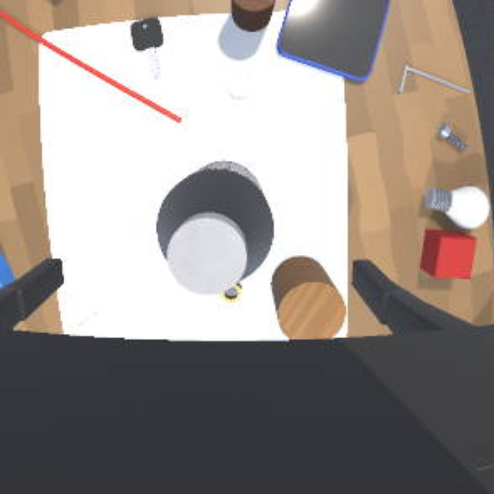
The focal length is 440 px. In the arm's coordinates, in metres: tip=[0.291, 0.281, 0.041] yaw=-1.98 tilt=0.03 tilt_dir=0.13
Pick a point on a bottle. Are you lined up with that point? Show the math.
Bottle: pixel (214, 239)
Going straight down, the gripper lands at: (206, 267)
Error right in the image ≈ 0.003 m
Error up in the image ≈ 0.011 m
Image right, in the arm's axes = (cos(yaw), sin(yaw)) = (cos(-1.98), sin(-1.98)) = (-0.398, -0.917)
Image up, in the arm's axes = (-sin(yaw), cos(yaw)) = (0.917, -0.398)
Move = error right × image right + error up × image up = 0.003 × (-0.398, -0.917) + 0.011 × (0.917, -0.398) = (0.009, -0.007) m
Target = tip + move = (0.291, 0.281) + (0.009, -0.007) = (0.300, 0.274) m
Distance to move = √(0.009² + (-0.007)²) = 0.011 m
Lined up (within 0.02 m)? 0.011 < 0.02, so yes
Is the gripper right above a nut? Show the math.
Nut: pixel (232, 298)
Going straight down, the gripper lands at: (206, 267)
Error right in the image ≈ 0.006 m
Error up in the image ≈ -0.075 m
Image right, in the arm's axes = (cos(yaw), sin(yaw)) = (cos(-1.98), sin(-1.98)) = (-0.398, -0.917)
Image up, in the arm's axes = (-sin(yaw), cos(yaw)) = (0.917, -0.398)
Move = error right × image right + error up × image up = 0.006 × (-0.398, -0.917) + (-0.075) × (0.917, -0.398) = (-0.071, 0.024) m
Target = tip + move = (0.291, 0.281) + (-0.071, 0.024) = (0.220, 0.305) m
Distance to move = √((-0.071)² + 0.024²) = 0.075 m
Lined up (within 0.02 m)? 0.075 ≥ 0.02, so no
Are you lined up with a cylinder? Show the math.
Cylinder: pixel (306, 299)
Going straight down, the gripper lands at: (206, 267)
Error right in the image ≈ 0.055 m
Error up in the image ≈ -0.054 m
Image right, in the arm's axes = (cos(yaw), sin(yaw)) = (cos(-1.98), sin(-1.98)) = (-0.398, -0.917)
Image up, in the arm's axes = (-sin(yaw), cos(yaw)) = (0.917, -0.398)
Move = error right × image right + error up × image up = 0.055 × (-0.398, -0.917) + (-0.054) × (0.917, -0.398) = (-0.071, -0.029) m
Target = tip + move = (0.291, 0.281) + (-0.071, -0.029) = (0.220, 0.252) m
Distance to move = √((-0.071)² + (-0.029)²) = 0.077 m
Lined up (within 0.02 m)? 0.077 ≥ 0.02, so no
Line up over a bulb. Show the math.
Bulb: pixel (461, 205)
Going straight down, the gripper lands at: (206, 267)
Error right in the image ≈ 0.181 m
Error up in the image ≈ 0.002 m
Image right, in the arm's axes = (cos(yaw), sin(yaw)) = (cos(-1.98), sin(-1.98)) = (-0.398, -0.917)
Image up, in the arm's axes = (-sin(yaw), cos(yaw)) = (0.917, -0.398)
Move = error right × image right + error up × image up = 0.181 × (-0.398, -0.917) + 0.002 × (0.917, -0.398) = (-0.070, -0.167) m
Target = tip + move = (0.291, 0.281) + (-0.070, -0.167) = (0.221, 0.114) m
Distance to move = √((-0.070)² + (-0.167)²) = 0.181 m
Already lined up (within 0.02 m)? 0.181 ≥ 0.02, so no
